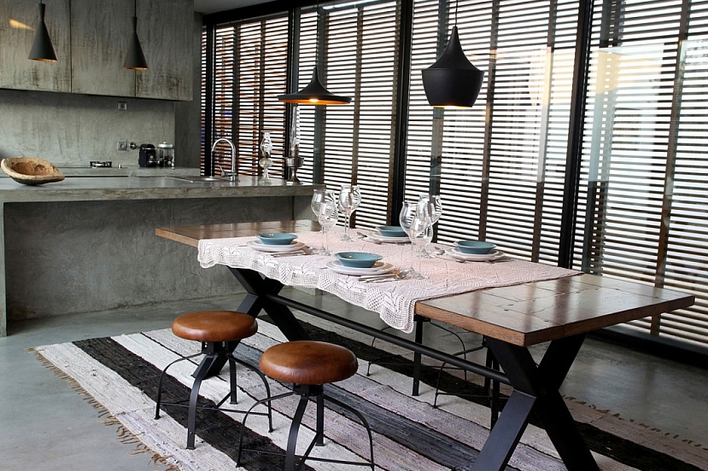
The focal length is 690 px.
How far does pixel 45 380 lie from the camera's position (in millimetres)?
3467

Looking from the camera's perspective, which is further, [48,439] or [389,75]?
[389,75]

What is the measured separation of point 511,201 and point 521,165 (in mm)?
271

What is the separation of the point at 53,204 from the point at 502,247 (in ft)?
10.4

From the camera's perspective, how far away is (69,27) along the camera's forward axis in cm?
637

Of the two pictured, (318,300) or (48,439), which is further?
(318,300)

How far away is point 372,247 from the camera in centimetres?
316

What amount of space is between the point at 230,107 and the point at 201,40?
98cm

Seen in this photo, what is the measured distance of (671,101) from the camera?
165 inches

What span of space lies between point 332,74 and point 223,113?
197 centimetres

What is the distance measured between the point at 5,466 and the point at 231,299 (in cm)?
291

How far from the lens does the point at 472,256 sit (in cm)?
294

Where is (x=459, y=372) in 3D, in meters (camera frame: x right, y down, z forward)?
(0.58, 0.76, 3.80)

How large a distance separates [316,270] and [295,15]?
483cm

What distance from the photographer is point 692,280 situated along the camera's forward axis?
4149 millimetres

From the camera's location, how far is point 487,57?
513cm

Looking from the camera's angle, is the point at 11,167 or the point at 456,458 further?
the point at 11,167

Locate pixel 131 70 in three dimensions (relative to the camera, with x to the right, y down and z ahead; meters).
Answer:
(-2.20, -1.64, 6.82)

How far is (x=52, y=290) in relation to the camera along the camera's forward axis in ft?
15.3

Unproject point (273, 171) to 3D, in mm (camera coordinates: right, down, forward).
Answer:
(-847, -680, 7247)

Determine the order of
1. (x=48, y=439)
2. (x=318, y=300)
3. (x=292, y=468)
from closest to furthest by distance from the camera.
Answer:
(x=292, y=468)
(x=48, y=439)
(x=318, y=300)

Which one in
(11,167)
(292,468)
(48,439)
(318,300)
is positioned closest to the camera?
(292,468)

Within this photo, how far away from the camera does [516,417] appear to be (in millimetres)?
2262
